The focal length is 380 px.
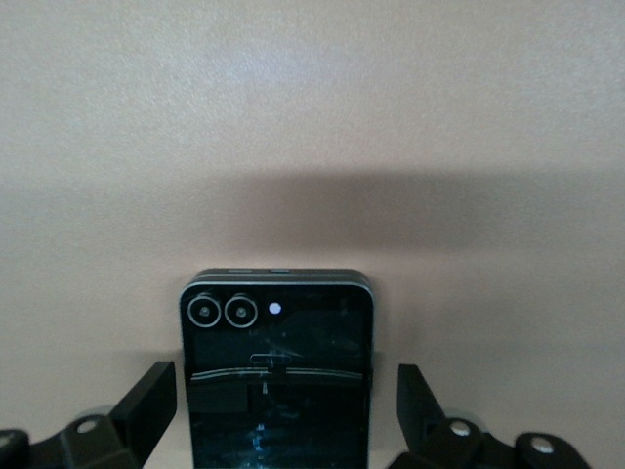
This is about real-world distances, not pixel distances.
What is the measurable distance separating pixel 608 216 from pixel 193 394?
0.172m

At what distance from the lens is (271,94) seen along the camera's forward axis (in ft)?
0.440

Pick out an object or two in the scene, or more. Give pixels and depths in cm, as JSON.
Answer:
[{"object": "small black phone", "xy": [275, 371], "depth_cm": 14.2}]

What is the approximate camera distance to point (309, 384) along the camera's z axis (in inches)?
5.64

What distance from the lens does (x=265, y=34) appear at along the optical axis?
0.130 metres

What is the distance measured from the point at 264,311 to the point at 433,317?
0.224ft

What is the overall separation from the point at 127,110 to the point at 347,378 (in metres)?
0.128

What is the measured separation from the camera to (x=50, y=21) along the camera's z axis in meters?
0.130

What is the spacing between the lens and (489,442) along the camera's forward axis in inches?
4.10

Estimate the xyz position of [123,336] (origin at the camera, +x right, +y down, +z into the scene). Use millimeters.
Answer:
(-80, 42, 156)

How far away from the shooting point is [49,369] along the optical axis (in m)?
0.160

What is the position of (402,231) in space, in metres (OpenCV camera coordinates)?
(0.034, -0.002, 0.145)

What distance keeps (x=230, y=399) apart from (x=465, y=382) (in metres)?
0.097

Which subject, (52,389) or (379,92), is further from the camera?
(52,389)

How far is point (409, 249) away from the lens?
0.146 metres

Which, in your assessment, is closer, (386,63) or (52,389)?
(386,63)

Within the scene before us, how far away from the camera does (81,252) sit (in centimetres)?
14.8
